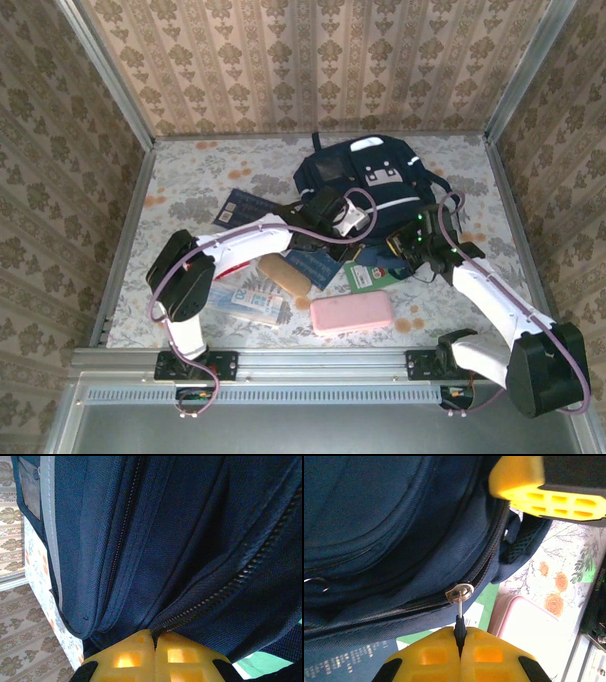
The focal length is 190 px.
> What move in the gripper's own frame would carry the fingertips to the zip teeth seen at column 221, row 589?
0.9 inches right, 1.5 inches up and 0.6 inches back from the fingertips.
